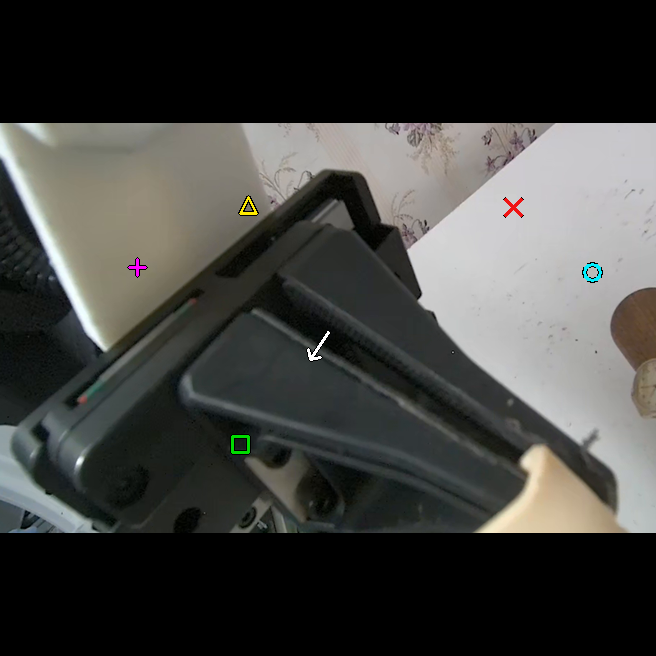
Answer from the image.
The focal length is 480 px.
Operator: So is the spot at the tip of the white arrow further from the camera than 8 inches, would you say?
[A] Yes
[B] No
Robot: [B] No
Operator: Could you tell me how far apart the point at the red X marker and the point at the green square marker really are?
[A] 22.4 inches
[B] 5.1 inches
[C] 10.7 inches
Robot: [A] 22.4 inches
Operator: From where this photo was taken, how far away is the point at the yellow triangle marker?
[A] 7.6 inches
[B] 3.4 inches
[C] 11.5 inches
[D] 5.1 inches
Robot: [D] 5.1 inches
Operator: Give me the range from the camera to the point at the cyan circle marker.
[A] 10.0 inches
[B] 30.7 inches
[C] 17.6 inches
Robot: [C] 17.6 inches
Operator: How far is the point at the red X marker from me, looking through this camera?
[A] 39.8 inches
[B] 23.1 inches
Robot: [B] 23.1 inches
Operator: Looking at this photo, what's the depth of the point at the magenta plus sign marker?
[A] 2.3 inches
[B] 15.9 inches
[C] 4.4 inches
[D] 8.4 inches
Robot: [C] 4.4 inches
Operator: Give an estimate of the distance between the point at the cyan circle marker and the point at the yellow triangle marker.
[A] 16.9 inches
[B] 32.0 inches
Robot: [A] 16.9 inches
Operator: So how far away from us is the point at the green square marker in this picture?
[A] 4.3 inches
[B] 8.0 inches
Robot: [A] 4.3 inches
